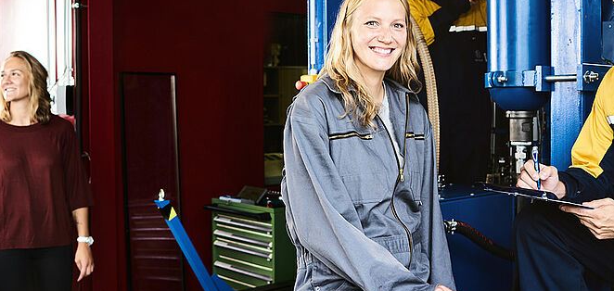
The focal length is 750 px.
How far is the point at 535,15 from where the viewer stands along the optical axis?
2.39m

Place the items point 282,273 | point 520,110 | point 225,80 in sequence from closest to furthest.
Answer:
1. point 520,110
2. point 282,273
3. point 225,80

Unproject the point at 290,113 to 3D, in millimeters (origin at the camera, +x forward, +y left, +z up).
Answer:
(2014, 43, 87)

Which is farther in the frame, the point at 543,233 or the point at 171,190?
the point at 171,190

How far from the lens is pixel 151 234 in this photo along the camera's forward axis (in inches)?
174

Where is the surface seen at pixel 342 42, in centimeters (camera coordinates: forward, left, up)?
(206, -10, 29)

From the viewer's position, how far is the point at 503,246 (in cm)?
300

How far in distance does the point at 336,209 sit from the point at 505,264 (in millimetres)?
1422

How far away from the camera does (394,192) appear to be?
2.04 m

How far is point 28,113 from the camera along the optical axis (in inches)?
131

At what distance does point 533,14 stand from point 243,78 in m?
2.65

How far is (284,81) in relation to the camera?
498cm

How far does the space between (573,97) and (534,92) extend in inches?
5.1

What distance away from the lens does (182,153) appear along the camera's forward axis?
14.8 ft

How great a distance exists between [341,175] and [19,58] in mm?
1976

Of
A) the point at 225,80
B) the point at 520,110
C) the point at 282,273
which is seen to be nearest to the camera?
the point at 520,110

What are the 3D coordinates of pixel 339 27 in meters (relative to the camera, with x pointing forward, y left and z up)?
(2.07, -0.09, 0.33)

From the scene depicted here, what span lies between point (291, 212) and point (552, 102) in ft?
3.14

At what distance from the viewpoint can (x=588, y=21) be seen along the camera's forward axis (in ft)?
7.53

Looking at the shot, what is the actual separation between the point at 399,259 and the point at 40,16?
123 inches

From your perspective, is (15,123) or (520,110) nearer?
(520,110)

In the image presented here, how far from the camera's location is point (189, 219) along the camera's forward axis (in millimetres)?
4553

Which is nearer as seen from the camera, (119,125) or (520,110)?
(520,110)
